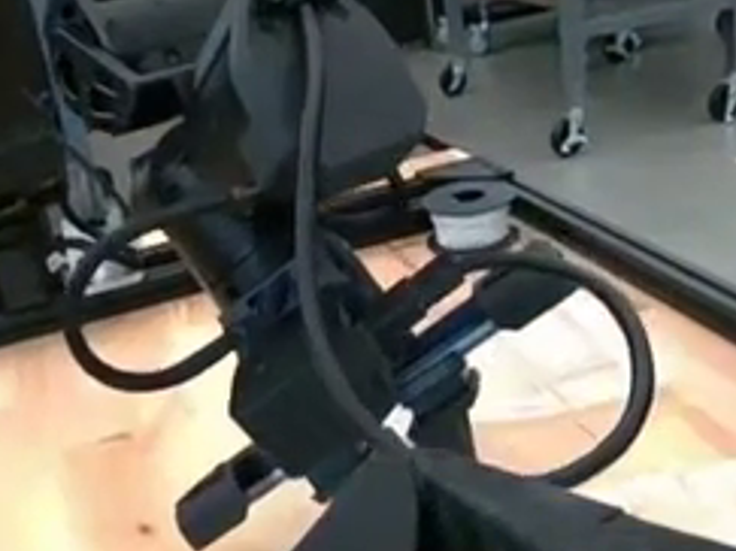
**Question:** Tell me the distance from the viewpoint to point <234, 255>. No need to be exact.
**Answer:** 35 centimetres.

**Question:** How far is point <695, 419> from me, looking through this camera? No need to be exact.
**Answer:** 47 centimetres.

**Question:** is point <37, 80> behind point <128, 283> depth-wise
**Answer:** Nope.

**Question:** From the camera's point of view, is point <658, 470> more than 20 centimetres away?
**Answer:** Yep.

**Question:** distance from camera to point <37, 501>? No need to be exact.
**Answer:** 48 centimetres.

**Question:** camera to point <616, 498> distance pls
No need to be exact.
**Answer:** 42 centimetres.

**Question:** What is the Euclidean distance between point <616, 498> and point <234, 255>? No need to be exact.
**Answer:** 20 centimetres.

